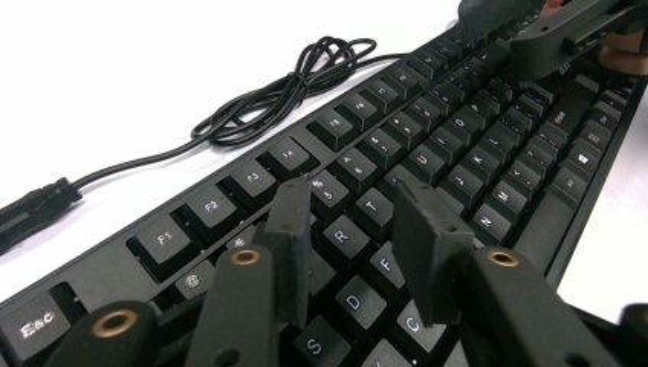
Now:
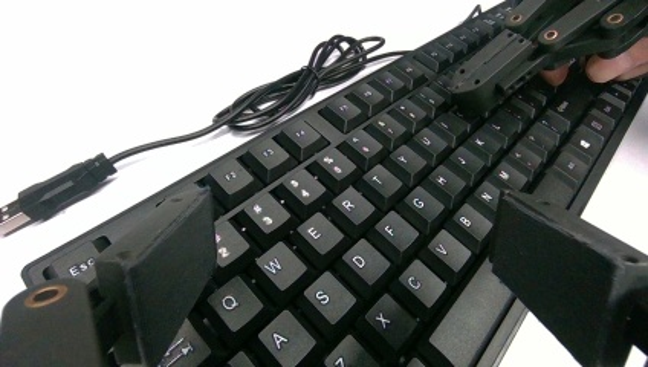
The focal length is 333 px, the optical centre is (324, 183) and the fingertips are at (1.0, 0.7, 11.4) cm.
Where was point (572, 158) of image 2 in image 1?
[571, 175]
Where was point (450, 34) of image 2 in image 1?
[443, 37]
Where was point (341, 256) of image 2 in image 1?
[334, 296]
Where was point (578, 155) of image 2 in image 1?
[576, 171]
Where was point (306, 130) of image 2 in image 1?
[294, 150]
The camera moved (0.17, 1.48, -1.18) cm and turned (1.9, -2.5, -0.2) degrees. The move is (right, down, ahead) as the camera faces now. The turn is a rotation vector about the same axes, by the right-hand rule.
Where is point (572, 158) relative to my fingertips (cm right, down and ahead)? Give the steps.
Match in image 1: (571, 175)
Lens distortion: small
With the camera's turn undone = (571, 175) rotated by (-1.9, 2.5, 0.2) degrees = (594, 187)
Disparity in y = 187 - 158 = 29 px
Pixels from centre = 187 - 183 = 4 px
Depth = (focal length * move down - pixels from centre * move ahead) / disparity = (333 * 1.48 - 4 * (-1.18)) / 29 = (492.84 - (-4.72)) / 29 = 497.56 / 29 = 17.2 cm
Right of the camera ~ 13.0 cm
Down from the camera ~ -1.3 cm
From the fingertips = (right, down, depth) - fingertips = (13.0, -1.3, 17.2) - (1.0, 0.7, 11.4) = (12.0, -2.0, 5.8) cm
Would closing now pinch that exact spot? no
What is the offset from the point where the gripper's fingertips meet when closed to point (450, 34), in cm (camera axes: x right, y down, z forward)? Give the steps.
Match in image 1: (443, 37)
Lens distortion: small
With the camera's turn undone = (443, 37) rotated by (-1.9, 2.5, 0.2) degrees = (458, 48)
Disparity in y = 48 - 34 = 14 px
Pixels from centre = 48 - 183 = -135 px
Depth = (focal length * move down - pixels from centre * move ahead) / disparity = (333 * 1.48 - (-135) * (-1.18)) / 14 = (492.84 - 159.3) / 14 = 333.54 / 14 = 23.8 cm
Right of the camera = (x - centre x) * depth / focal length = (450 - 324) * 23.8 / 333 = 9.0 cm
Down from the camera = (y - centre y) * depth / focal length = (34 - 183) * 23.8 / 333 = -10.6 cm
From the fingertips = (right, down, depth) - fingertips = (9.0, -10.6, 23.8) - (1.0, 0.7, 11.4) = (8.0, -11.3, 12.4) cm
Would closing now pinch that exact spot? no
